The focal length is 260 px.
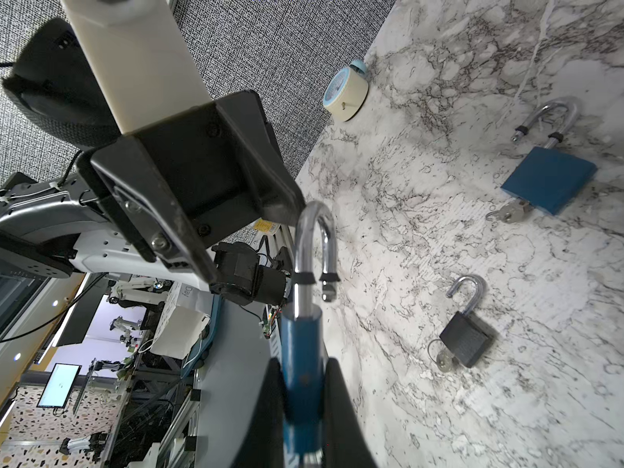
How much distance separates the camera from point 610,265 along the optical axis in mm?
169

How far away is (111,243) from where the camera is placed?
38.7 cm

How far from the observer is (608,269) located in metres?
0.17

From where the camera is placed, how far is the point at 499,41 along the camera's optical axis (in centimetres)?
28.9

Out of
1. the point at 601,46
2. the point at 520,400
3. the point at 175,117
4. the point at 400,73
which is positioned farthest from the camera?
the point at 400,73

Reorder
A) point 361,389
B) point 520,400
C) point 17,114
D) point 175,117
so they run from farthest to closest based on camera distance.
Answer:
point 17,114 > point 361,389 > point 520,400 > point 175,117

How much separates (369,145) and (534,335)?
1.084ft

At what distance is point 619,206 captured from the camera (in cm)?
17.4

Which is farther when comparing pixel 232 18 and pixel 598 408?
pixel 232 18

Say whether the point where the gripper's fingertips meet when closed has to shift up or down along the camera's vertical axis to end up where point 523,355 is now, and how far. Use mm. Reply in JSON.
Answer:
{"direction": "down", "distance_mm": 34}

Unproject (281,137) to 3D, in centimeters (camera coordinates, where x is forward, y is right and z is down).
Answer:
(67.9, -8.1, -24.0)

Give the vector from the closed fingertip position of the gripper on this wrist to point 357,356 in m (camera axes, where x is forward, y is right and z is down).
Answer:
(0.222, 0.057, 0.089)

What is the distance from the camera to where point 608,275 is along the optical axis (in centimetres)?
16.9

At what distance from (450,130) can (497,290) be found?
0.18 metres

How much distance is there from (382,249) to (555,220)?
0.562ft

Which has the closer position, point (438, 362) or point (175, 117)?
point (175, 117)

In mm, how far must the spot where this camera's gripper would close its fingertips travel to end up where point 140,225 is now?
108

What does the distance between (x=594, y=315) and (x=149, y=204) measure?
10.24 inches

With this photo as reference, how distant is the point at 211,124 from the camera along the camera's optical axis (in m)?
0.14

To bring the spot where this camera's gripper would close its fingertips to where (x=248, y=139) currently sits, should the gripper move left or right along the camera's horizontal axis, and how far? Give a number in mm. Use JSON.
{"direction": "left", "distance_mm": 26}

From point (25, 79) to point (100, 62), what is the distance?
0.09m

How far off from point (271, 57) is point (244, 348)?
0.62 metres

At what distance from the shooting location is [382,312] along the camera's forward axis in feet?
1.00

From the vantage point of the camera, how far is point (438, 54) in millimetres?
367

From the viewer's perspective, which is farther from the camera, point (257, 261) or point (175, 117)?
point (257, 261)

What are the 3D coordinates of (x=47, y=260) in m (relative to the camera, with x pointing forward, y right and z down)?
(0.345, -0.352, 0.032)

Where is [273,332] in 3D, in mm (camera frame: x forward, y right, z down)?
(500, -74, 172)
